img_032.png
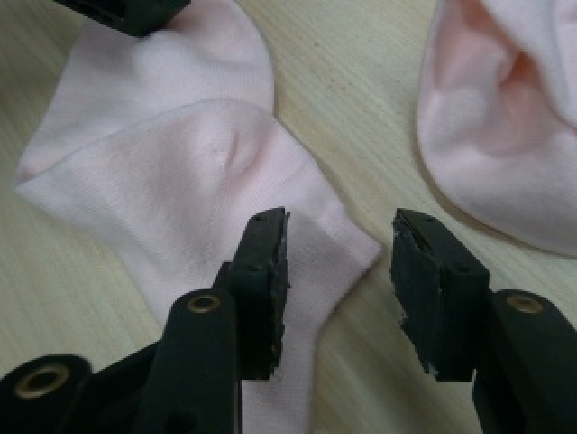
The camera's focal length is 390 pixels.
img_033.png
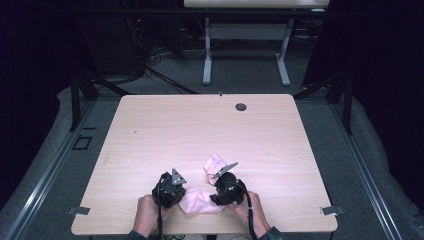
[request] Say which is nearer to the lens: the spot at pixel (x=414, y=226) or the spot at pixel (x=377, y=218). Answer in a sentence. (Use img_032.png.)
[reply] The spot at pixel (x=414, y=226) is the nearer one.
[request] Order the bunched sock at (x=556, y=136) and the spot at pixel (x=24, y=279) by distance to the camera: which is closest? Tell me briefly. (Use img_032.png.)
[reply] The bunched sock at (x=556, y=136), it seems.
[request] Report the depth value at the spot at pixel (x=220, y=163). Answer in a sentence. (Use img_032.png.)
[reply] It's 10.1 centimetres away.
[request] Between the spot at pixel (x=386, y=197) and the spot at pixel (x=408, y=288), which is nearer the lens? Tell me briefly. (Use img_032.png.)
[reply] Going with the spot at pixel (x=408, y=288).
